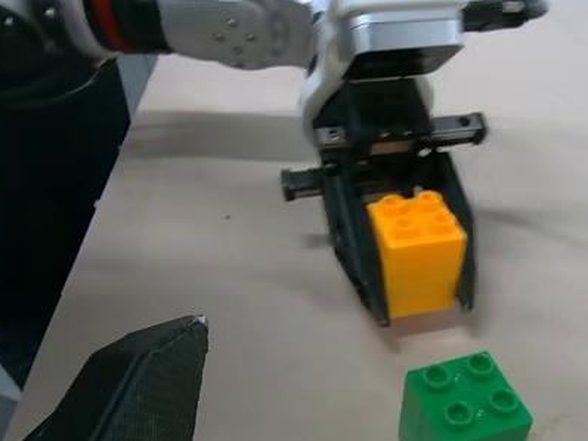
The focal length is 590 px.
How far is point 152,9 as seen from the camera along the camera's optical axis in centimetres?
30.5

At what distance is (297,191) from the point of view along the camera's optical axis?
0.885 ft

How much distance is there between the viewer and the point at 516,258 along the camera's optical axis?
10.79 inches

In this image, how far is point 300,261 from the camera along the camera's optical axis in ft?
0.936

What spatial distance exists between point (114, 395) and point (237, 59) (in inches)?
10.21

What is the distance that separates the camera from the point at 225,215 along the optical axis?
1.048 ft

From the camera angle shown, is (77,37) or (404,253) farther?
(77,37)

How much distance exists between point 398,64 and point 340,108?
0.031 meters

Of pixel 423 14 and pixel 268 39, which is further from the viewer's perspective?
pixel 268 39

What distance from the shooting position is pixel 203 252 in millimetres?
297

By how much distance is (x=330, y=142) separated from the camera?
0.253 meters

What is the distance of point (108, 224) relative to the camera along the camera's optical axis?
1.061ft

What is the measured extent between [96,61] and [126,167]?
6.1cm

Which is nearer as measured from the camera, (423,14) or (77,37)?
(423,14)

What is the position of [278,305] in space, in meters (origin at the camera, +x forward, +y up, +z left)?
(0.263, -0.038, 0.007)

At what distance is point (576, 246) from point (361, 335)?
122mm

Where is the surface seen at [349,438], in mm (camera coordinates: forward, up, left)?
(205, -79, -20)

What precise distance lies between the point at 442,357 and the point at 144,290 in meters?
0.140

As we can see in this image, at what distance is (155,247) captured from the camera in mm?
304

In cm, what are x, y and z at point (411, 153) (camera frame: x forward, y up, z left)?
(25.8, 3.0, -5.2)
